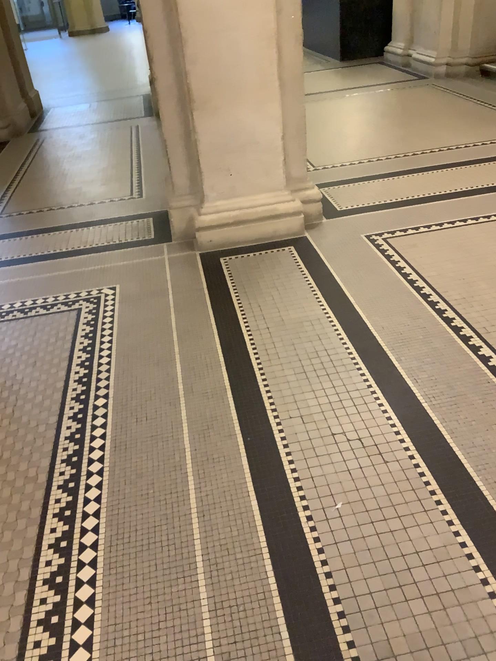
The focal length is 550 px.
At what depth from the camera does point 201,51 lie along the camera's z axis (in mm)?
3045

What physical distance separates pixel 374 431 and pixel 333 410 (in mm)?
190

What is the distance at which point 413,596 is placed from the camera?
1.51 m

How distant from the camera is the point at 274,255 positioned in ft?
11.2

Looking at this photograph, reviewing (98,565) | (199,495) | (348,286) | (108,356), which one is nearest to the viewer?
(98,565)

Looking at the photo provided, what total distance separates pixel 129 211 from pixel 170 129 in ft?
3.13

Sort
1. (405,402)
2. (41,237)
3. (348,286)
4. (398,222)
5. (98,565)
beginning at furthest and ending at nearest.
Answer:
(41,237)
(398,222)
(348,286)
(405,402)
(98,565)

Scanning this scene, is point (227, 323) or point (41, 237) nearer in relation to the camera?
point (227, 323)

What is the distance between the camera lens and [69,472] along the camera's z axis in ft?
6.61

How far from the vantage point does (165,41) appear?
3.19m

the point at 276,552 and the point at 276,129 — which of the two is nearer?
the point at 276,552

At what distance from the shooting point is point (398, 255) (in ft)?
10.6

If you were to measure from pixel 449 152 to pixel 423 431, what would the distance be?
134 inches

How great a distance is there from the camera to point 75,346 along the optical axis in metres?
2.74

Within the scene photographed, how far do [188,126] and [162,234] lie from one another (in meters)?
0.77

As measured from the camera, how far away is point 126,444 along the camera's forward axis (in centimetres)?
213

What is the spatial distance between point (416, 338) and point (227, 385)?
885 mm

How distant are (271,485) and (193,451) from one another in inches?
13.4

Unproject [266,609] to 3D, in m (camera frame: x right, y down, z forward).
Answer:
(0.05, 0.78, 1.51)

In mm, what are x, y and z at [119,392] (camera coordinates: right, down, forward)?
(-556, 301, 2398)

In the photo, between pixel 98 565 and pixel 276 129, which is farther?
pixel 276 129

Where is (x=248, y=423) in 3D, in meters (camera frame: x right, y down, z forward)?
(0.00, 0.39, 2.15)

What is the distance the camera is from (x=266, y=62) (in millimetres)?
3104
